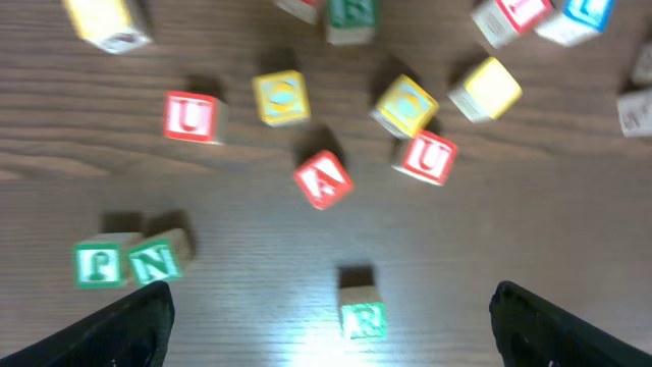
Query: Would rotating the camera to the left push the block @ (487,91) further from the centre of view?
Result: Yes.
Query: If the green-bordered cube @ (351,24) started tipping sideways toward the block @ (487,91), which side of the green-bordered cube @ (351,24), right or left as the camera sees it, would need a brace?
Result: Right.
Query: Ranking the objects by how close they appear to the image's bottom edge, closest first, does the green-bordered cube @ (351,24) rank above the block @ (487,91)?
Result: No.
